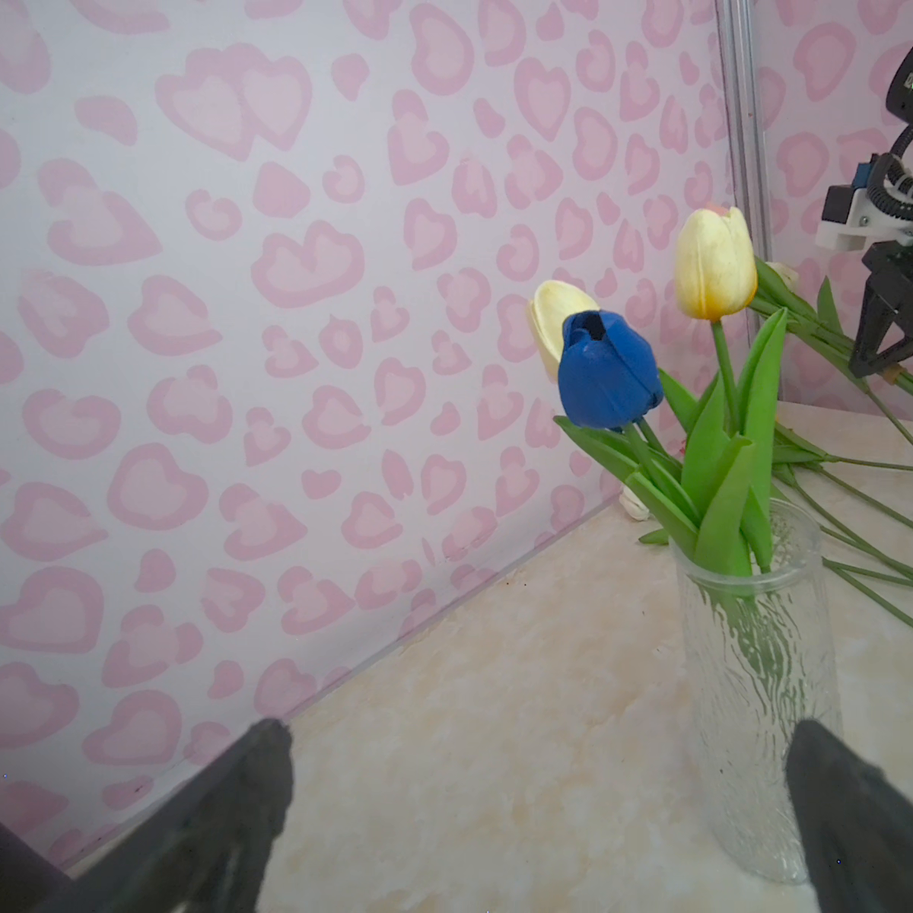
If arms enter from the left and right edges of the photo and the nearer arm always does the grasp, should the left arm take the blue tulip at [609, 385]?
no
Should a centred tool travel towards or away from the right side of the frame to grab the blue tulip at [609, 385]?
towards
